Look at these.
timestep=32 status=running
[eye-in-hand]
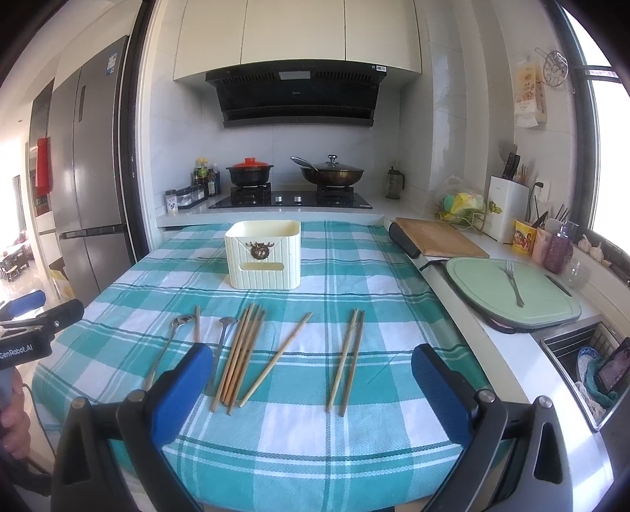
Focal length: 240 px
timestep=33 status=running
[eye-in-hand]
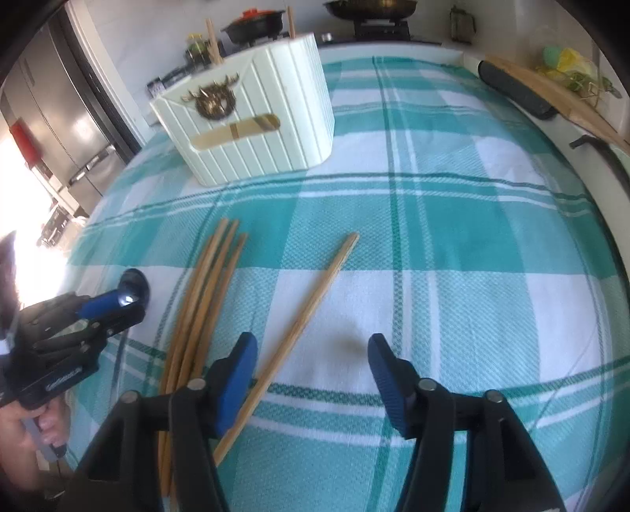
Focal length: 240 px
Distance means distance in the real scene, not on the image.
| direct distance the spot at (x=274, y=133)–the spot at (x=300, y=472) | 10 inches |
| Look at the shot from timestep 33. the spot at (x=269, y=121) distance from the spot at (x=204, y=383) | 8 inches |
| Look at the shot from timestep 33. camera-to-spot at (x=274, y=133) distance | 7 inches |
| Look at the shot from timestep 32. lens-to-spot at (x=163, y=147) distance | 36 inches |
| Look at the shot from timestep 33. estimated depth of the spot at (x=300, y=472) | 4 inches |
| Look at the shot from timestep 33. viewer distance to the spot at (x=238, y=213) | 8 inches |
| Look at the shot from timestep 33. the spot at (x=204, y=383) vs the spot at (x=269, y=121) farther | the spot at (x=269, y=121) |
